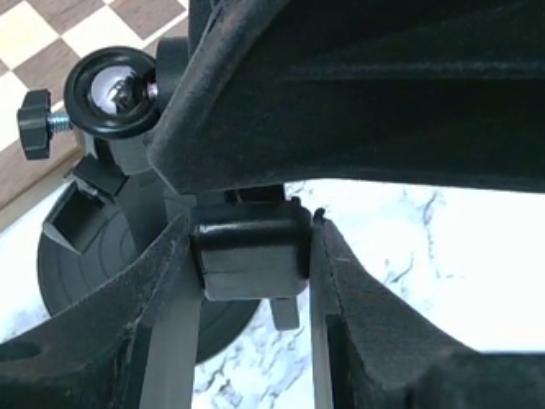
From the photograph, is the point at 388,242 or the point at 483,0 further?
the point at 388,242

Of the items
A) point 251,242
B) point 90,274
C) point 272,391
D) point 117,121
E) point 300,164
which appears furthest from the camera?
point 90,274

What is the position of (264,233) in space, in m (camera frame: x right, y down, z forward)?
(-0.002, 0.006, 0.132)

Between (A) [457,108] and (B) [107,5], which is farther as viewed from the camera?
(B) [107,5]

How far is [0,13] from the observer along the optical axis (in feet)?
1.08

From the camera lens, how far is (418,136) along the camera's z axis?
97mm

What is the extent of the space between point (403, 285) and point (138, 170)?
20.0 centimetres

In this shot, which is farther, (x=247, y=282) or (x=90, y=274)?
(x=90, y=274)

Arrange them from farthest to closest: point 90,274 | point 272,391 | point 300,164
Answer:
point 90,274
point 300,164
point 272,391

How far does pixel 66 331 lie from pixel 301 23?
0.162 ft

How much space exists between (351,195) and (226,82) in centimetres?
26.5

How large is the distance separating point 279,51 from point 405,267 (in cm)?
27.1

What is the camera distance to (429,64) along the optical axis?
0.08 meters

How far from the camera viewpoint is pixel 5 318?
0.31 meters

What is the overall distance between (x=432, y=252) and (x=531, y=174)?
26.2cm

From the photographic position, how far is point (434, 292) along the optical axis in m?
0.34

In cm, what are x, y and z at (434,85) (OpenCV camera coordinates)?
(2.3, -1.7, 8.9)

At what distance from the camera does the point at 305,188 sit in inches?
13.67

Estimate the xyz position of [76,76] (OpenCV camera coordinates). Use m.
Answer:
(-0.049, -0.032, 0.159)

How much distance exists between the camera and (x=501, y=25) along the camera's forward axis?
0.246ft

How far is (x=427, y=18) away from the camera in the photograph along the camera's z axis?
77 mm

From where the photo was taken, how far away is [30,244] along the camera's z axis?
1.055ft
